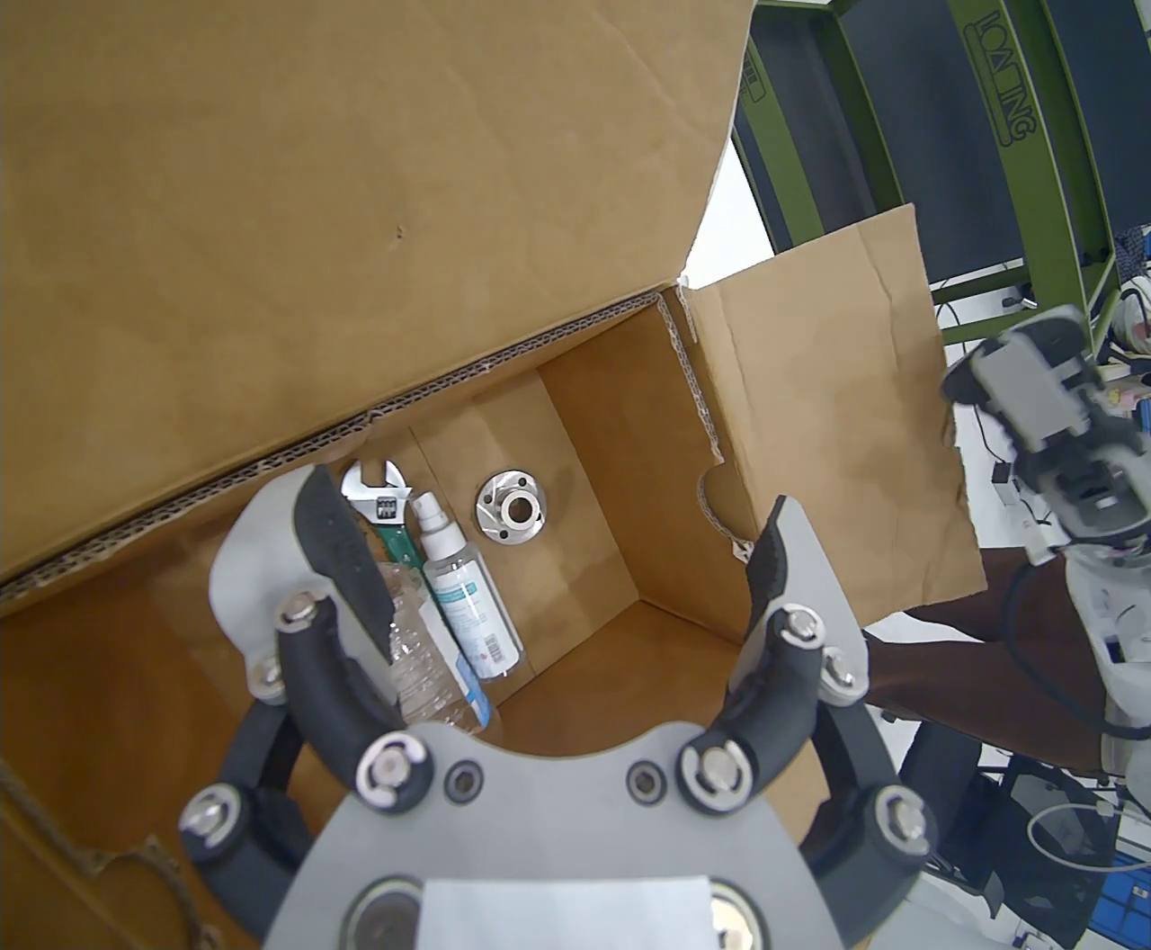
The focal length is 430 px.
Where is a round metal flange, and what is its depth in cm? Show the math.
Position in the image: (509, 503)
Endpoints: (511, 470), (511, 544)
Size in the image = 544 − 470 = 74 px
Actual size ≈ 5.5 cm
Distance = focal length × actual size ÷ size in the image = 430 × 5.5 ÷ 74 = 32.0 cm
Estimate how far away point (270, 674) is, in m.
0.078
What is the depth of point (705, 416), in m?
0.223
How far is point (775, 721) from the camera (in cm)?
6.6
